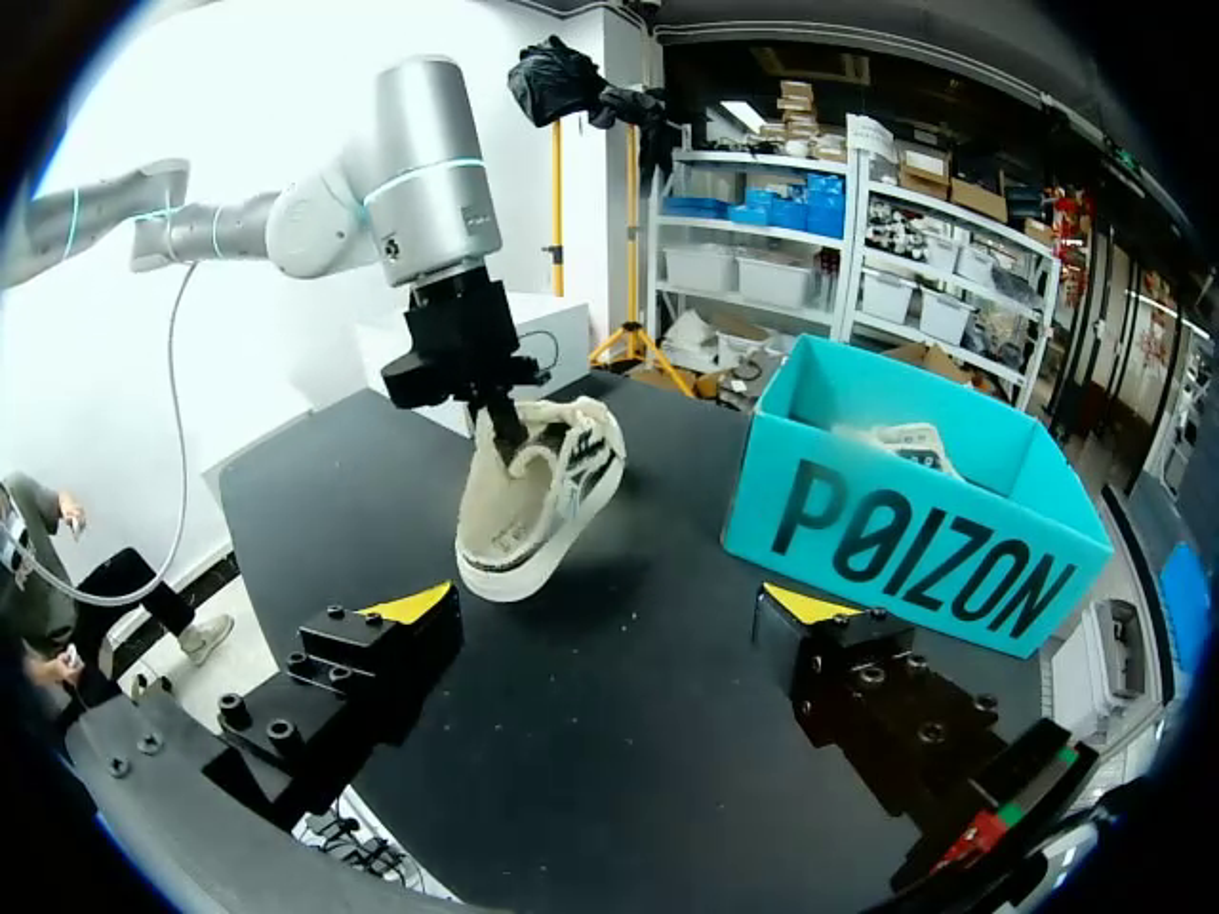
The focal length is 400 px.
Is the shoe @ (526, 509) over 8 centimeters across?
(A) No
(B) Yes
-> B
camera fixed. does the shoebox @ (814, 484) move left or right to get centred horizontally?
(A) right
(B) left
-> B
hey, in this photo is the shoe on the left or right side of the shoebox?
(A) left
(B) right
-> A
